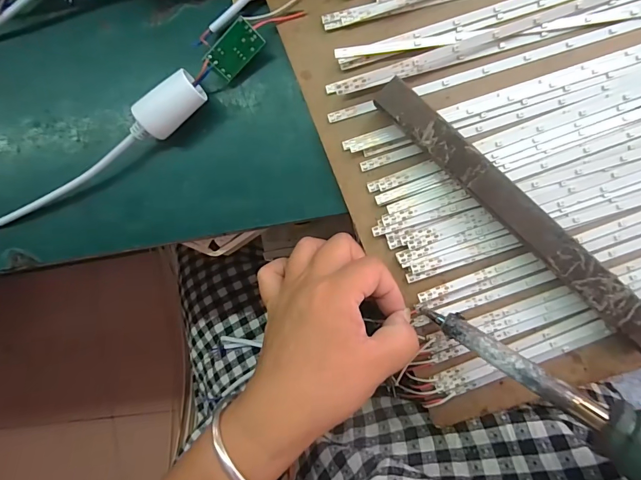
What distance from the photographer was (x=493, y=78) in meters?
0.229

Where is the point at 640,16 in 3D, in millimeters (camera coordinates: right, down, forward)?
(191, -134, 212)

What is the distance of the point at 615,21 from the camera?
214 millimetres

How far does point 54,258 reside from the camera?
0.979 feet

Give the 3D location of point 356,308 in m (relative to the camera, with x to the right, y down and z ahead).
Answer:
(0.021, 0.038, 0.214)

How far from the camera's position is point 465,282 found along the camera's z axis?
0.237m

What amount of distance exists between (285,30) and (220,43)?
0.044 m

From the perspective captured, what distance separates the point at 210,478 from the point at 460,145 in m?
0.224

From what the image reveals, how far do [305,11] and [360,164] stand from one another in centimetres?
10.9

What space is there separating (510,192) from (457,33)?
10.6cm

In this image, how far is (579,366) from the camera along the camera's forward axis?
9.20 inches

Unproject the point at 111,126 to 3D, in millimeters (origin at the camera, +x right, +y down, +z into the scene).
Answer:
(-152, -83, 285)

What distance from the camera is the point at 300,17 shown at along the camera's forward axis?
0.249m

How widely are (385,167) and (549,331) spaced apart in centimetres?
14.4

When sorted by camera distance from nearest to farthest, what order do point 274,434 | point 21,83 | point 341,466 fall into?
point 274,434
point 341,466
point 21,83

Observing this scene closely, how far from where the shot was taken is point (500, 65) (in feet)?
0.745

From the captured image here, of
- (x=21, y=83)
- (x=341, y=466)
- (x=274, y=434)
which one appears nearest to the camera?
(x=274, y=434)

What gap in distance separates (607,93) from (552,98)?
0.102 feet

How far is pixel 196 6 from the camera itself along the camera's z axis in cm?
26.9

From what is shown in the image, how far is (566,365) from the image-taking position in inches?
9.24

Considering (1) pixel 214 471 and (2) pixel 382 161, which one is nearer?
(1) pixel 214 471

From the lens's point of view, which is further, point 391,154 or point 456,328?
point 391,154

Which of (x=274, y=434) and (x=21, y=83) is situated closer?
(x=274, y=434)
